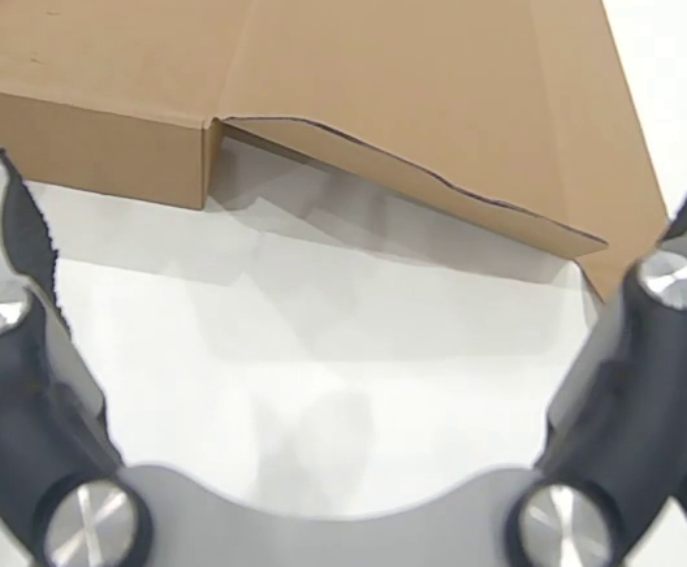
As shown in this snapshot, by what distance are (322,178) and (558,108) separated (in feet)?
0.548

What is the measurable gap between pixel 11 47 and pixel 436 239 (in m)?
0.272

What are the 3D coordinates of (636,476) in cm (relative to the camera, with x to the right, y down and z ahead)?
(3.1, 2.0, 7.2)

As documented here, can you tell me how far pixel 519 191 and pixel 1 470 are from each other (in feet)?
0.960

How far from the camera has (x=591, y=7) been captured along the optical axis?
45.4 cm

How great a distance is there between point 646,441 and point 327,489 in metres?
0.212

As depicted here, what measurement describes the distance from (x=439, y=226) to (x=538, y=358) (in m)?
0.080

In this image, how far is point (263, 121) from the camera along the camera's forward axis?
0.856 ft

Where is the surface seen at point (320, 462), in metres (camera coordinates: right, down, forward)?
(-0.009, 0.070, 0.277)

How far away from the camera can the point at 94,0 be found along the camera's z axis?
37.3 centimetres

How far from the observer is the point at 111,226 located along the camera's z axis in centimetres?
30.7

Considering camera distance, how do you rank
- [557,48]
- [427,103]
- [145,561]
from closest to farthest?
[145,561] < [427,103] < [557,48]

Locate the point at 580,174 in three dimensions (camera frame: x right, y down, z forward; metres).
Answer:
(0.142, -0.062, 0.366)

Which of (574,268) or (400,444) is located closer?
(400,444)

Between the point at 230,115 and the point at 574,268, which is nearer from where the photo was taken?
the point at 230,115

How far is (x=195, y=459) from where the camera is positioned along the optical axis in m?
0.270

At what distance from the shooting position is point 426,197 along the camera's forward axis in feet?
0.952

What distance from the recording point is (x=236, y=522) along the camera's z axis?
68mm

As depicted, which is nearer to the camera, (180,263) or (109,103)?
(109,103)

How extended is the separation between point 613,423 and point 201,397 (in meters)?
0.226

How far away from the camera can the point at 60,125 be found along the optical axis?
0.269m

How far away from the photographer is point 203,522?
0.068m

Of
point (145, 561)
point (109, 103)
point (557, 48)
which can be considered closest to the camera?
point (145, 561)
